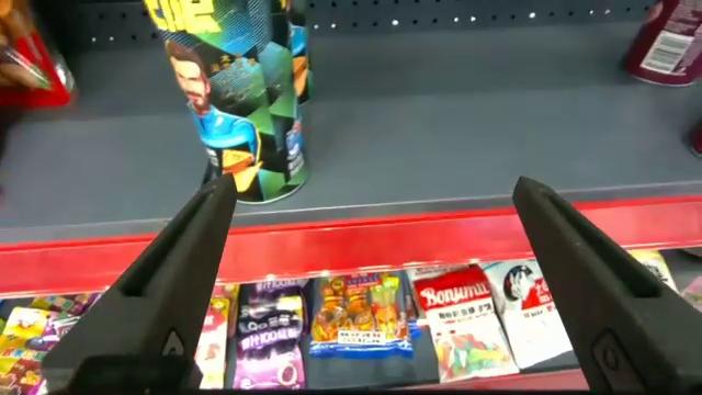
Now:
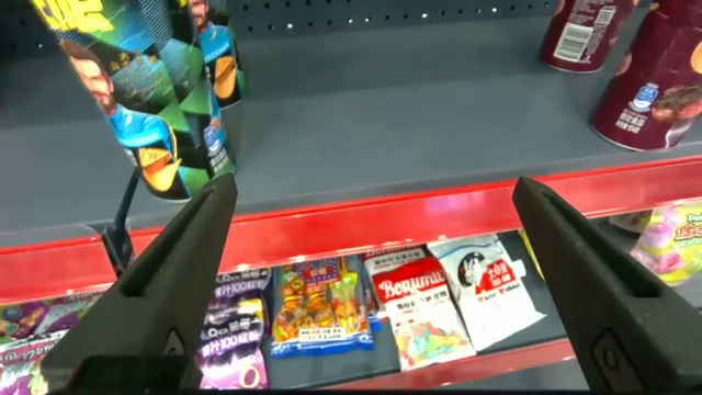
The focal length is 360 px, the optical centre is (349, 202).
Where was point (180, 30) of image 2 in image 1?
[278, 32]
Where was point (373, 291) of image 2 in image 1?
[414, 297]
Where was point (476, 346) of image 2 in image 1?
[519, 363]
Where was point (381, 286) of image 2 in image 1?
[422, 293]
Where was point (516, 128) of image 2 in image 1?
[601, 145]
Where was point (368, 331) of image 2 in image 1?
[407, 339]
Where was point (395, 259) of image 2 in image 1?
[438, 266]
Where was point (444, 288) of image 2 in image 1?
[489, 300]
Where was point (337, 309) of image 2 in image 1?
[377, 313]
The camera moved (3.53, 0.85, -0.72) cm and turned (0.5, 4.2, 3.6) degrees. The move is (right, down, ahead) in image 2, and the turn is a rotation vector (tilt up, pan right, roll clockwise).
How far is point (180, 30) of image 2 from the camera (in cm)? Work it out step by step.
In image 1: (278, 32)
Lens distortion: small
Corrected for the turn = (278, 32) rotated by (-0.5, -4.2, -3.6) degrees = (240, 38)
Disparity in x = 240 - 180 = 60 px
Pixels from centre = 240 - 349 = -109 px
Depth = (focal length * move right - pixels from centre * move ahead) / disparity = (360 * 3.53 - (-109) * (-0.72)) / 60 = (1270.8 - 78.48) / 60 = 1192.32 / 60 = 19.9 cm
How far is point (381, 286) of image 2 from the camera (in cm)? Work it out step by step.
In image 1: (422, 293)
Lens distortion: small
Corrected for the turn = (422, 293) rotated by (-0.5, -4.2, -3.6) degrees = (401, 291)
Disparity in x = 401 - 381 = 20 px
Pixels from centre = 401 - 349 = 52 px
Depth = (focal length * move right - pixels from centre * move ahead) / disparity = (360 * 3.53 - 52 * (-0.72)) / 20 = (1270.8 - (-37.44)) / 20 = 1308.24 / 20 = 65.4 cm
